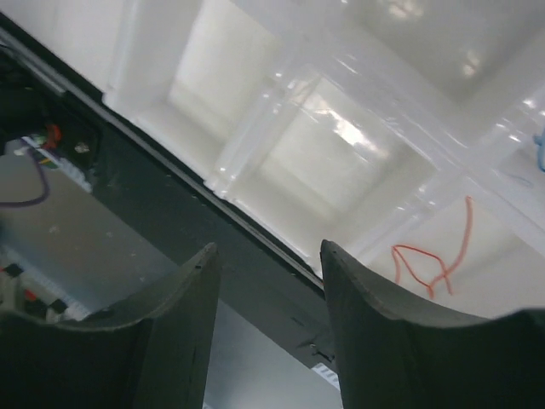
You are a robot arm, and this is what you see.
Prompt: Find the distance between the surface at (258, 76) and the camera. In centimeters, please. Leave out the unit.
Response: 29.5

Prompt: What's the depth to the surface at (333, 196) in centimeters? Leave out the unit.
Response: 32.4

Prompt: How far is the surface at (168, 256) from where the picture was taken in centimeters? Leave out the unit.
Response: 47.6

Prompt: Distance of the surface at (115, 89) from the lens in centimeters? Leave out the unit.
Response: 26.7

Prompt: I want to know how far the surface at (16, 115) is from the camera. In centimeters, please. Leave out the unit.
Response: 38.2

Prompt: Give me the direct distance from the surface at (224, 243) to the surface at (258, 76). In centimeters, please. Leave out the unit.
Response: 21.0

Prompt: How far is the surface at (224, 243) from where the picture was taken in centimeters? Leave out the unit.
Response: 42.0

